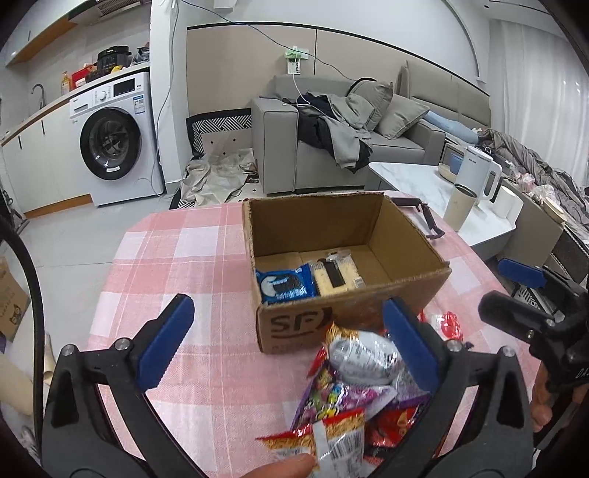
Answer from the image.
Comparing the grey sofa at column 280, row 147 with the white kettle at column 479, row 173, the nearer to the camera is the white kettle.
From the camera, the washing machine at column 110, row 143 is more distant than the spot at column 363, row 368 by 1159 mm.
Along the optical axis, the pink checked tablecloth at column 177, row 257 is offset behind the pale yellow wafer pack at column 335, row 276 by 65 mm.
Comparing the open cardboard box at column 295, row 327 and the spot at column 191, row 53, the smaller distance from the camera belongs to the open cardboard box at column 295, row 327.
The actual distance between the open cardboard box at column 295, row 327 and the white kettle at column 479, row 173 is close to 1214 mm.
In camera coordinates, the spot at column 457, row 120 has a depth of 2284 mm.
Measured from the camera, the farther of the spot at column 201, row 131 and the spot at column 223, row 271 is the spot at column 201, row 131.
